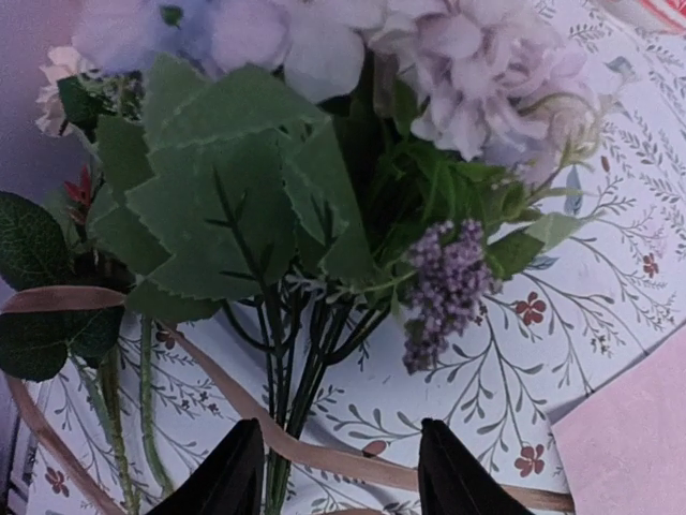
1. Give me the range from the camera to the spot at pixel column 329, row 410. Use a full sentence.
The camera sees the spot at pixel column 329, row 410 at a depth of 14.4 cm.
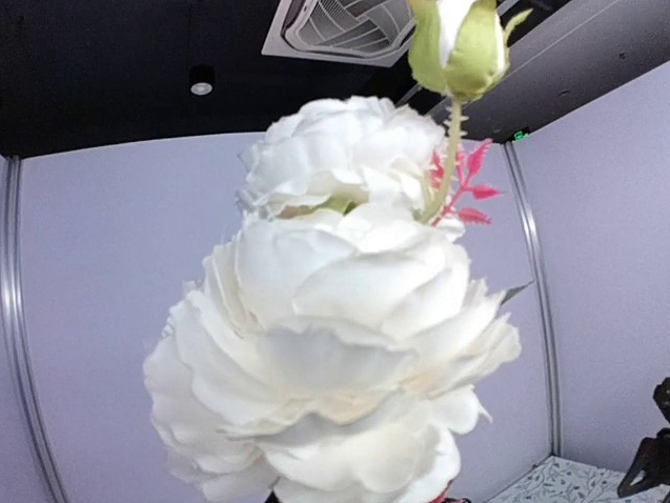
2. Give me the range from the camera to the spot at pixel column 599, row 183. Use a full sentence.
The camera sees the spot at pixel column 599, row 183 at a depth of 69.5 cm.
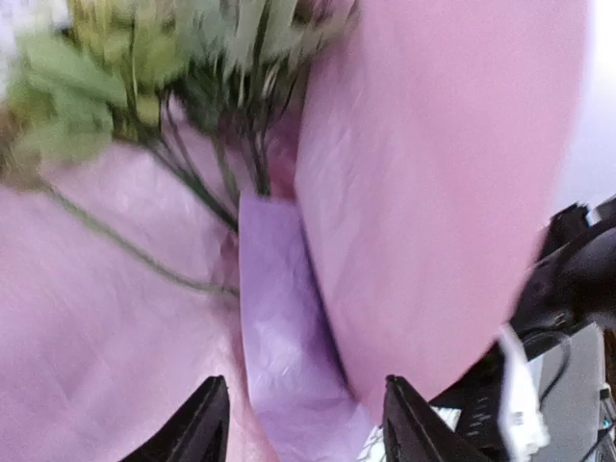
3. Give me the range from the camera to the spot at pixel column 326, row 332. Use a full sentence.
The camera sees the spot at pixel column 326, row 332 at a depth of 21.3 cm.
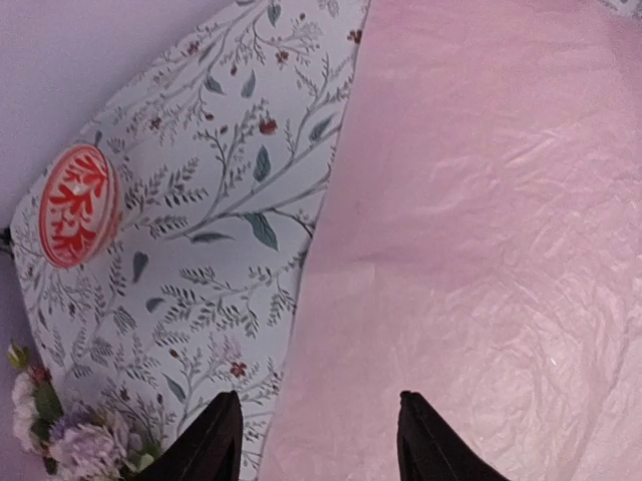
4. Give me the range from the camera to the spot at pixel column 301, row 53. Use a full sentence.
The camera sees the spot at pixel column 301, row 53 at a depth of 28.1 cm.
